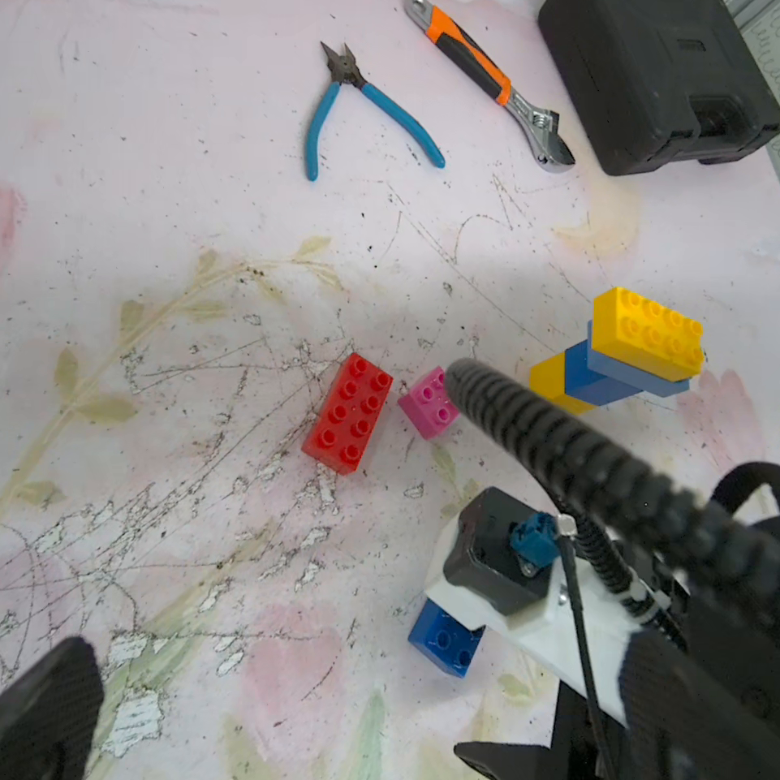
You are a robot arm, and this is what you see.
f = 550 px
Determine the axial distance between the fingertips and the white bracket @ (545, 627). Use centimeters. Digits only.
Answer:
7.6
How much more forward travel do the fingers need to be level with the small blue plug @ (533, 541) in centimeters? Digits only.
Answer:
9.4
Does reaching the small blue plug @ (533, 541) mean moving the hand left or right?
Answer:
right
How far does the part-built spoon @ (626, 357) sit from the gripper fingertips in centimeters? Digits only.
Answer:
27.4
how far is the white bracket @ (545, 627) off the gripper centerline, left or right in centimeters?
Answer:
6.8 to the right
